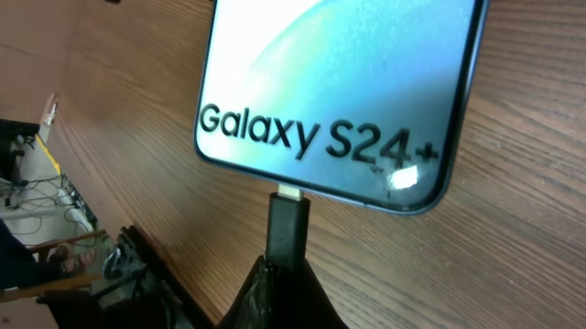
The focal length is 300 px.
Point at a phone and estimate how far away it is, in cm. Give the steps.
Pixel: (336, 79)
Edge pixels: (204, 67), (463, 110)
Size in pixels = sqrt((463 - 204)**2 + (110 - 67)**2) = 263 px
Real size ~ 7.0 cm
Depth = focal length * real size / size in pixels = 300 * 7.0 / 263 = 8.0 cm
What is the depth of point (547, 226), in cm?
20.9
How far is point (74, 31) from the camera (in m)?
0.62
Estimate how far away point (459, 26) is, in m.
0.06
